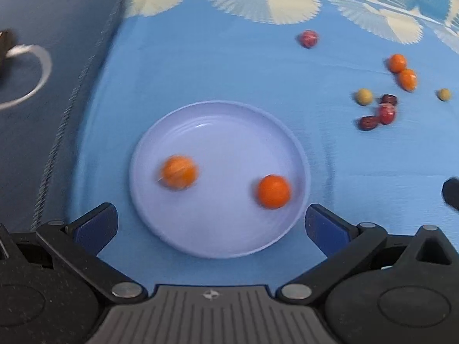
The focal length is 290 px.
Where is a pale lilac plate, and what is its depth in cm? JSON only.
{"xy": [222, 242], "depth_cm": 28.2}
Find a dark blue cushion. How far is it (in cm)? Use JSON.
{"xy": [9, 110], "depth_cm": 22.1}
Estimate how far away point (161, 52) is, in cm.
46.0
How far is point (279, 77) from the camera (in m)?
0.436
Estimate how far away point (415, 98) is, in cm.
42.4
